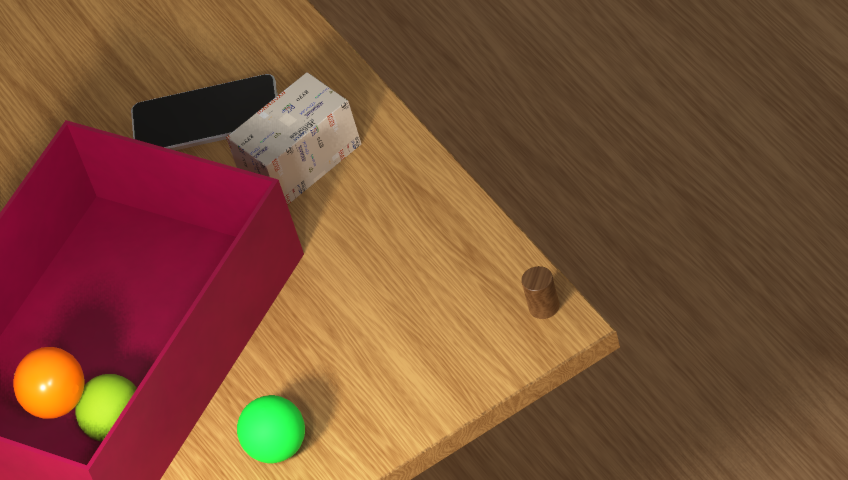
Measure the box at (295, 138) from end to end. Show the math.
Physical size ≈ 12.2 cm
Edges: (254, 172), (344, 99)
Size in the image = sqrt((344 - 254)^2 + (172 - 99)^2) = 116 px
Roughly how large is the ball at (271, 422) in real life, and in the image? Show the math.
Physical size ≈ 6.5 cm
Edges: (271, 395), (271, 462)
Size in the image = 462 - 395 = 67 px
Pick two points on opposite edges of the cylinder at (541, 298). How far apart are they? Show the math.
Physical size ≈ 5.5 cm
Edges: (534, 267), (546, 318)
Size in the image = sqrt((546 - 534)^2 + (318 - 267)^2) = 52 px
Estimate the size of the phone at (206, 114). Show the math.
Physical size ≈ 15.4 cm
Edges: (133, 131), (271, 100)
Size in the image = sqrt((271 - 133)^2 + (131 - 100)^2) = 141 px
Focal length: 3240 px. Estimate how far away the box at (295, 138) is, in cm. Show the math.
Depth = focal length * physical size / size in the image = 3240 * 12.2 / 116 = 340.8 cm
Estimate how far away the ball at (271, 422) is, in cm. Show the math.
Depth = focal length * physical size / size in the image = 3240 * 6.5 / 67 = 314.3 cm
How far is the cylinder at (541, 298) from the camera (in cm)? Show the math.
Depth = focal length * physical size / size in the image = 3240 * 5.5 / 52 = 342.7 cm
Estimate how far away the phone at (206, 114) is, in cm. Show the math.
Depth = focal length * physical size / size in the image = 3240 * 15.4 / 141 = 353.9 cm
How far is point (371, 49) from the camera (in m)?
4.48
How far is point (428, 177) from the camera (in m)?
3.39
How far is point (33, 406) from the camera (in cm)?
317.2
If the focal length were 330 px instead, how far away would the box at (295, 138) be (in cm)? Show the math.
Depth = focal length * physical size / size in the image = 330 * 12.2 / 116 = 34.7 cm
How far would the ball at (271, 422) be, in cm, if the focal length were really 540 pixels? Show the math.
Depth = focal length * physical size / size in the image = 540 * 6.5 / 67 = 52.4 cm
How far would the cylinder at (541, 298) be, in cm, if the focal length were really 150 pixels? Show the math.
Depth = focal length * physical size / size in the image = 150 * 5.5 / 52 = 15.9 cm
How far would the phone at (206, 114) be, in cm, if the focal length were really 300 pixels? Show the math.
Depth = focal length * physical size / size in the image = 300 * 15.4 / 141 = 32.8 cm
